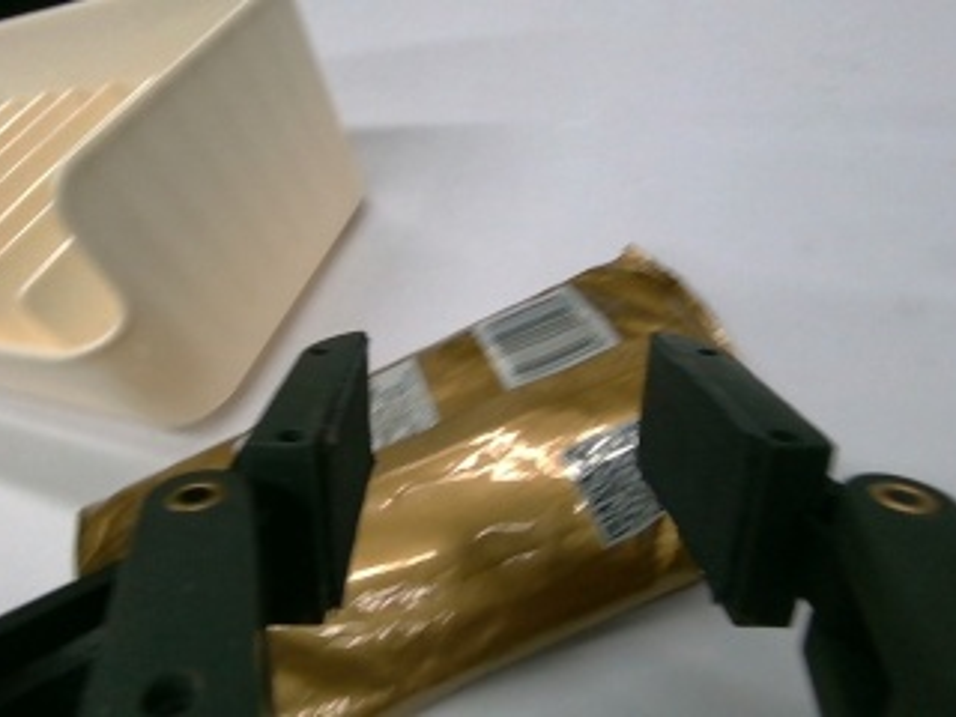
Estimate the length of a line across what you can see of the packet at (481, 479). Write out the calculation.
Physical size ≈ 7.6 cm
Edge pixels: (424, 350), (552, 636)
Size in pixels = √((552 - 424)² + (636 - 350)²) = 313 px
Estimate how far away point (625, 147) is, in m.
0.23
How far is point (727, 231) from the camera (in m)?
0.20
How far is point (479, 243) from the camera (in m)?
0.23
